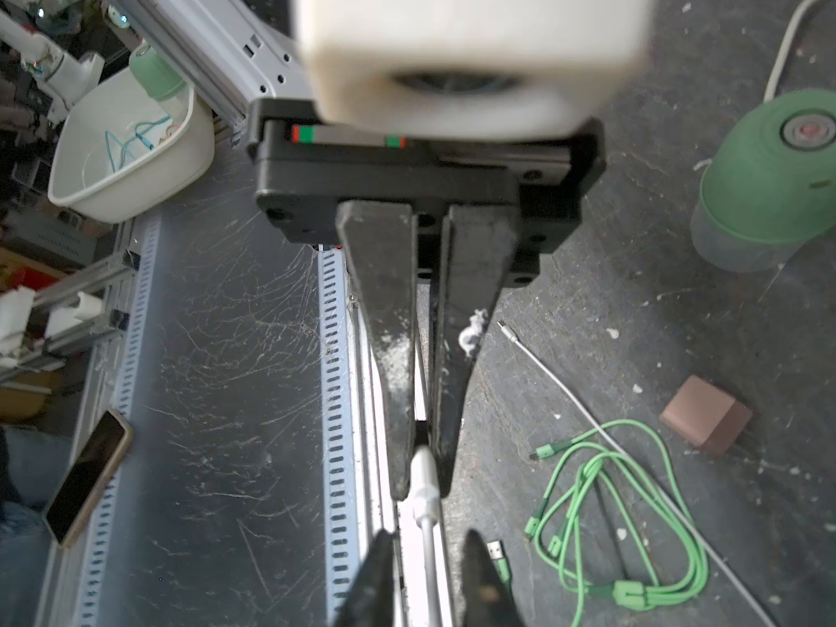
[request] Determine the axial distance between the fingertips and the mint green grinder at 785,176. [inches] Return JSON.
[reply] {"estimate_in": 7.6}
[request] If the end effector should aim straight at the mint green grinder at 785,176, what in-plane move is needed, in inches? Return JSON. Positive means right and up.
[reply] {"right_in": 8.8, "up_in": 2.6}
